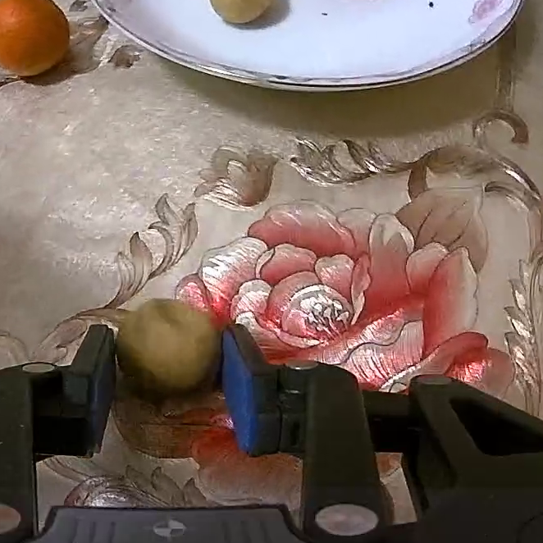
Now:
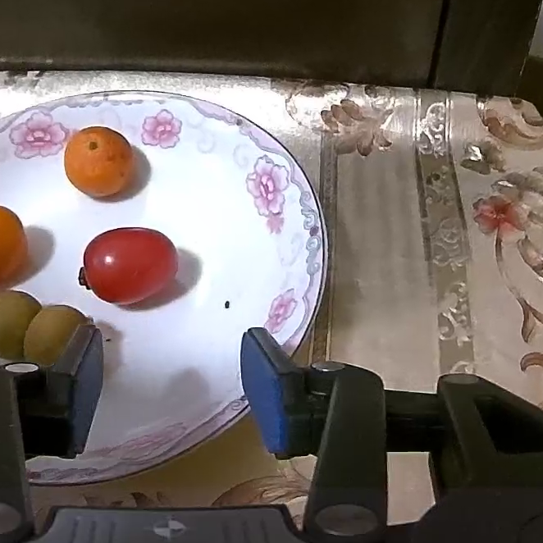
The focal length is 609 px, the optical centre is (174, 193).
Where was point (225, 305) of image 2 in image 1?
[429, 4]
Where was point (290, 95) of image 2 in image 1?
out of view
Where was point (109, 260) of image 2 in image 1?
out of view
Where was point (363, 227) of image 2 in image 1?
out of view
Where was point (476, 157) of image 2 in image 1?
out of view
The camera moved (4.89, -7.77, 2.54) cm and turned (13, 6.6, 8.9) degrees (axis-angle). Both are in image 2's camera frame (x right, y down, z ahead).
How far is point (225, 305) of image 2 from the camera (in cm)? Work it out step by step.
Match in image 1: (429, 4)
Lens distortion: too large to triangulate
Depth by eye ≈ 22.1 cm
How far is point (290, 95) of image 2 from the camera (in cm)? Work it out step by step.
Match in image 1: out of view, so can't triangulate
Depth by eye ≈ 29.8 cm
